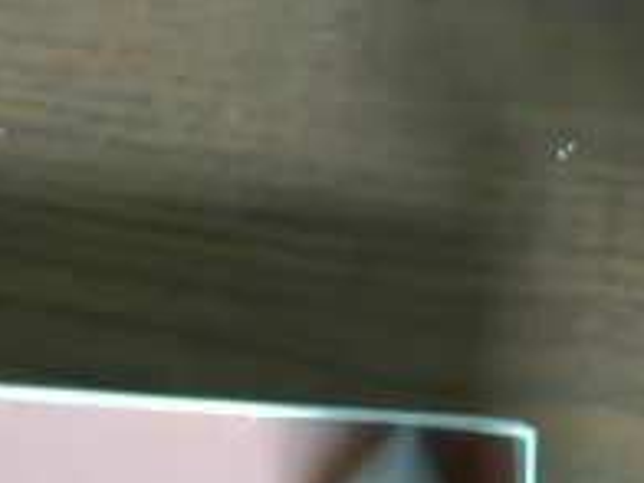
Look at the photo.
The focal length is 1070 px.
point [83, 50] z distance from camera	0.289m.
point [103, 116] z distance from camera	0.286m.
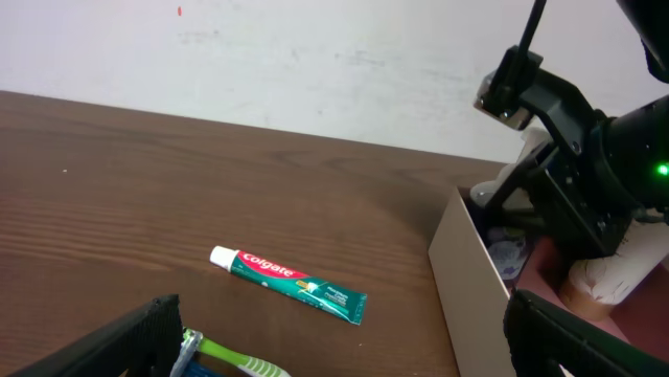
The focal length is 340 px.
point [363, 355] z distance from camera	0.268m.
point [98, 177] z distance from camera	0.400m.
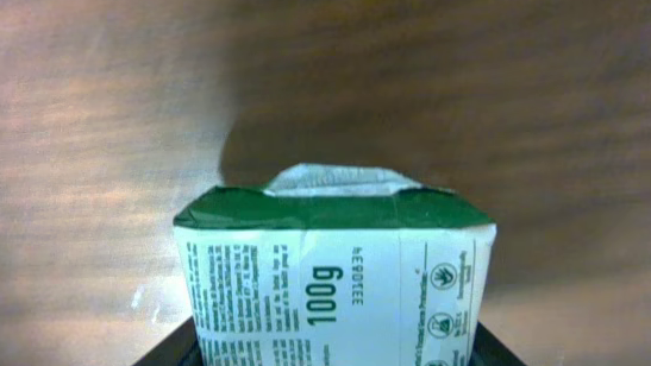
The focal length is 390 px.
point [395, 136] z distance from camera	0.084m.
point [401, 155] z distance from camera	0.085m.
